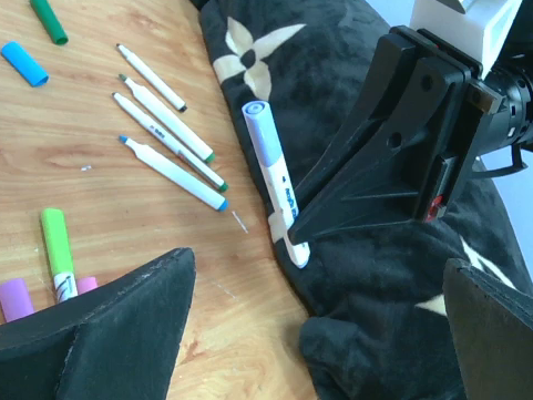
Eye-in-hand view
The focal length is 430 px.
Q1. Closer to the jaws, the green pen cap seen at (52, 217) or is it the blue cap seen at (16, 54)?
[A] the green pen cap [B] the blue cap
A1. A

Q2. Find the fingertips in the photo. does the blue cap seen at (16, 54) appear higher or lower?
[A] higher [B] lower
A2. A

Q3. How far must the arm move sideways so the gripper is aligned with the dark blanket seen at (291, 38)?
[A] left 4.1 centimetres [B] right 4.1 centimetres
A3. A

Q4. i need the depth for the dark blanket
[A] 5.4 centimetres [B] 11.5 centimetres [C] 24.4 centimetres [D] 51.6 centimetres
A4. D

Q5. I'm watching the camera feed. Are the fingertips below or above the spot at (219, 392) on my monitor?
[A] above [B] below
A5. A

